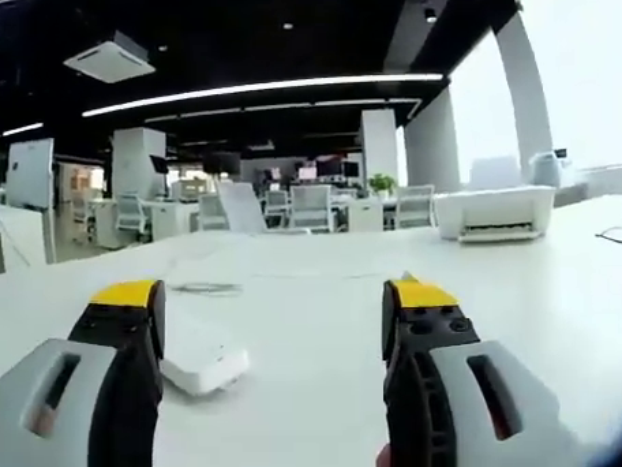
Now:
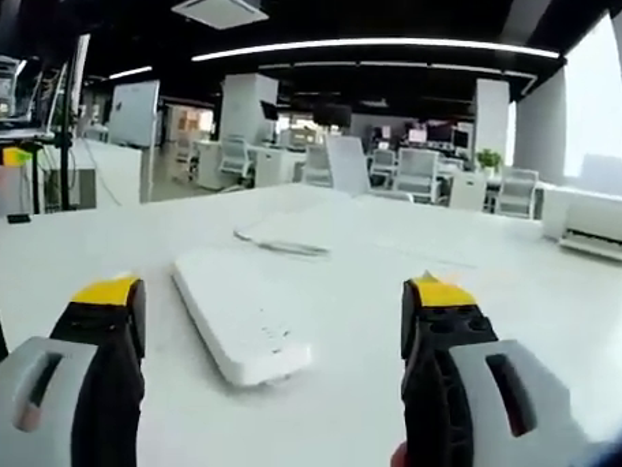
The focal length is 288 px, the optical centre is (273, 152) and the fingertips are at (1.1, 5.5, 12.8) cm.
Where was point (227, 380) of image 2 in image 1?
[184, 391]
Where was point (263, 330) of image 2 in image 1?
[203, 348]
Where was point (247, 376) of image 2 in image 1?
[203, 384]
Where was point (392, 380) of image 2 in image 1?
[329, 381]
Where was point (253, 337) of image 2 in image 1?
[197, 353]
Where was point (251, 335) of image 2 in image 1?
[195, 352]
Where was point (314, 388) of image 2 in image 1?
[258, 392]
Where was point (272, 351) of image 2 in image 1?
[216, 360]
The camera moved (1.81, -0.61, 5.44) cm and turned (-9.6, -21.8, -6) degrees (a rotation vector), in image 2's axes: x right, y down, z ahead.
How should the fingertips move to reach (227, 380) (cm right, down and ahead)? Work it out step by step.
Match in image 1: (184, 391)
Lens distortion: too large to triangulate
Depth by eye ≈ 17.3 cm
Right of the camera ≈ -3.6 cm
Down from the camera ≈ 18.0 cm
From the fingertips = (right, down, depth) - fingertips = (-3.6, 18.0, 17.3) - (1.1, 5.5, 12.8) = (-4.7, 12.5, 4.5) cm
Would closing now pinch that exact spot? no
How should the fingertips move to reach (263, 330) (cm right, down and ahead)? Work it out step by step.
Match in image 1: (203, 348)
Lens distortion: too large to triangulate
Depth by eye ≈ 20.0 cm
Right of the camera ≈ -0.8 cm
Down from the camera ≈ 14.3 cm
From the fingertips = (right, down, depth) - fingertips = (-0.8, 14.3, 20.0) - (1.1, 5.5, 12.8) = (-1.9, 8.8, 7.2) cm
Would closing now pinch that exact spot? no
